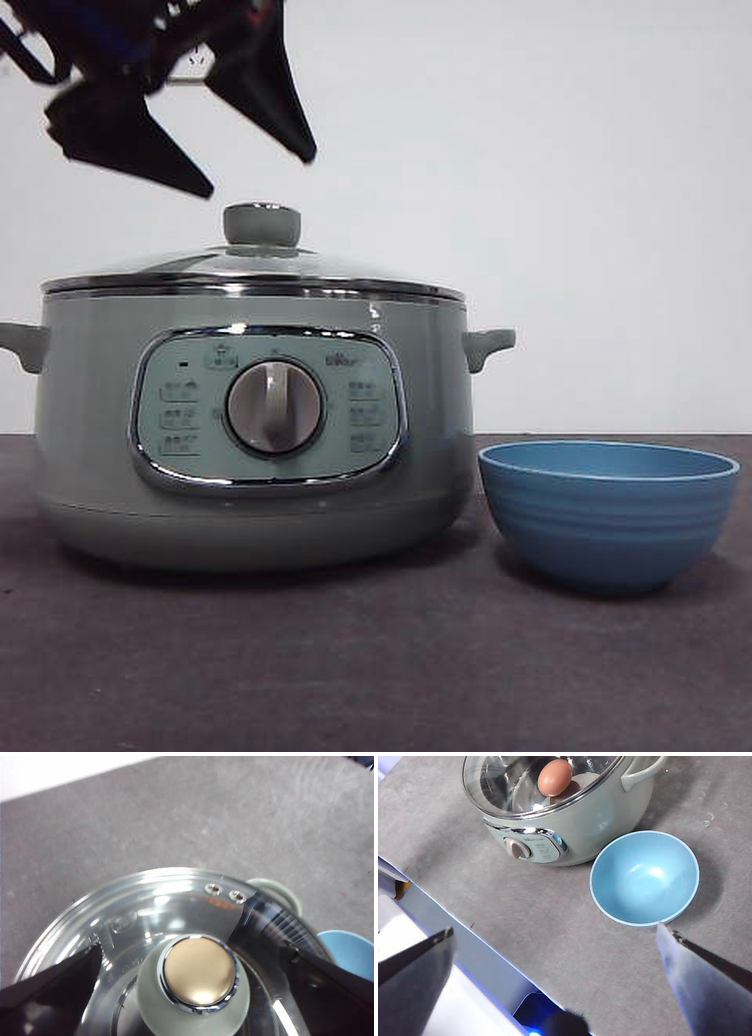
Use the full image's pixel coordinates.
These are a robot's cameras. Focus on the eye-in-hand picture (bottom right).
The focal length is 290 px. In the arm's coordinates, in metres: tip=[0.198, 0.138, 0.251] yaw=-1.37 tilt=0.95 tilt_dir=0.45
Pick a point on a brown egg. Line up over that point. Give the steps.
Brown egg: pixel (554, 776)
Spot straight below the gripper: (628, 1008)
Offset right in the image ≈ -0.059 m
Offset up in the image ≈ 0.296 m
Image right, in the arm's axes = (cos(yaw), sin(yaw)) = (cos(-1.37), sin(-1.37)) = (0.199, -0.980)
Image up, in the arm's axes = (-sin(yaw), cos(yaw)) = (0.980, 0.199)
Move = offset right × image right + offset up × image up = -0.059 × (0.199, -0.980) + 0.296 × (0.980, 0.199) = (0.278, 0.117) m
Goal = tip + move = (0.198, 0.138) + (0.278, 0.117) = (0.476, 0.255) m
Length of the move = √(0.278² + 0.117²) = 0.302 m
Already lined up (within 0.02 m)? 0.302 ≥ 0.02, so no
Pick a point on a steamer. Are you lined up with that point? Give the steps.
Steamer: pixel (573, 827)
Spot straight below the gripper: (628, 1008)
Offset right in the image ≈ -0.029 m
Offset up in the image ≈ 0.182 m
Image right, in the arm's axes = (cos(yaw), sin(yaw)) = (cos(-1.37), sin(-1.37)) = (0.199, -0.980)
Image up, in the arm's axes = (-sin(yaw), cos(yaw)) = (0.980, 0.199)
Move = offset right × image right + offset up × image up = -0.029 × (0.199, -0.980) + 0.182 × (0.980, 0.199) = (0.173, 0.065) m
Goal = tip + move = (0.198, 0.138) + (0.173, 0.065) = (0.371, 0.203) m
Length of the move = √(0.173² + 0.065²) = 0.185 m
Lined up (within 0.02 m)? 0.185 ≥ 0.02, so no
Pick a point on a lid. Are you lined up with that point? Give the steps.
Lid: pixel (503, 775)
Spot straight below the gripper: (628, 1008)
Offset right in the image ≈ -0.143 m
Offset up in the image ≈ 0.325 m
Image right, in the arm's axes = (cos(yaw), sin(yaw)) = (cos(-1.37), sin(-1.37)) = (0.199, -0.980)
Image up, in the arm's axes = (-sin(yaw), cos(yaw)) = (0.980, 0.199)
Move = offset right × image right + offset up × image up = -0.143 × (0.199, -0.980) + 0.325 × (0.980, 0.199) = (0.290, 0.205) m
Goal = tip + move = (0.198, 0.138) + (0.290, 0.205) = (0.488, 0.343) m
Length of the move = √(0.290² + 0.205²) = 0.355 m
Lined up (within 0.02 m)? 0.355 ≥ 0.02, so no
